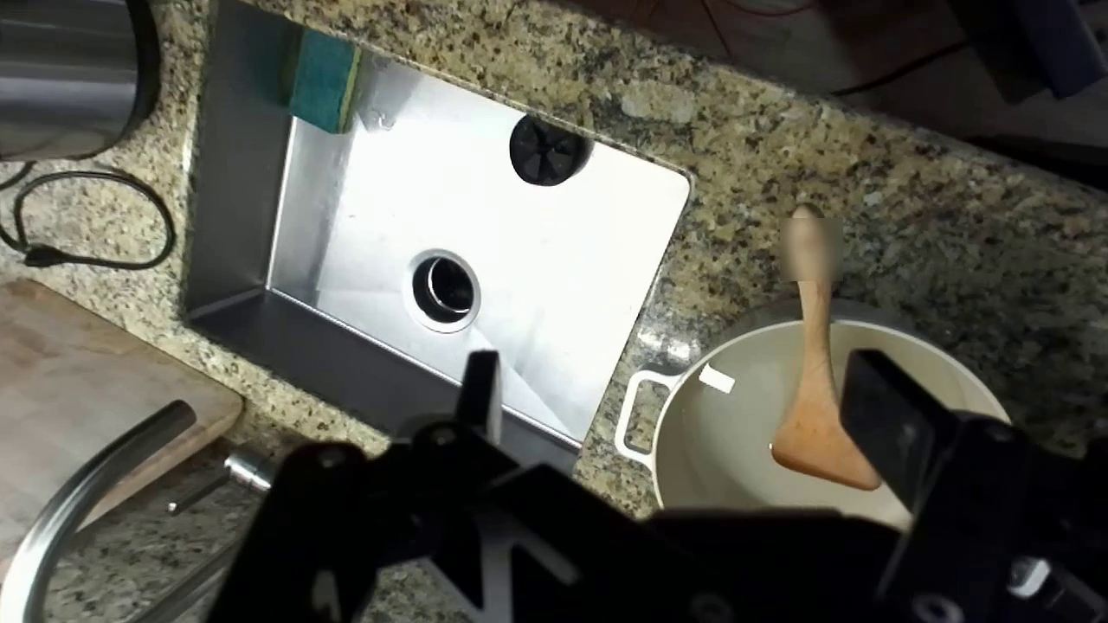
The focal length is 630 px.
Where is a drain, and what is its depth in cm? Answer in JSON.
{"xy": [444, 282], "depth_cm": 82.8}
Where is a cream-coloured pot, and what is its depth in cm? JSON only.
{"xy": [713, 468], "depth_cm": 57.5}
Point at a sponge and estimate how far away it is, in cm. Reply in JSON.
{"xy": [329, 59], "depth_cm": 75.2}
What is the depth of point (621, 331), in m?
0.759
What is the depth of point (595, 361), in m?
0.780
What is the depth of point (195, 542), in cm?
72.2
